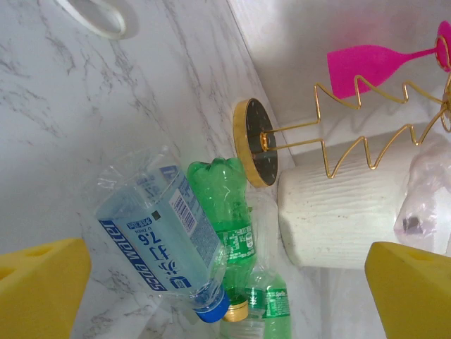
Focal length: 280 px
Operator: Is the blue-labelled bottle near <158, 236> right of the gripper or left of it?
Robot: Left
Operator: How far sideways must you move the gripper to be aligned with the green bottle near <229, 212> in cm?
Robot: Right 0.1 centimeters
Operator: Forward distance along the tool axis, fingertips to the blue-labelled bottle near <158, 236> in cm?
Robot: About 6.1 centimeters
Operator: How much further along its pointing direction must the tool tip go to reach the level of the green bottle near <229, 212> in cm?
Robot: About 14.1 centimeters
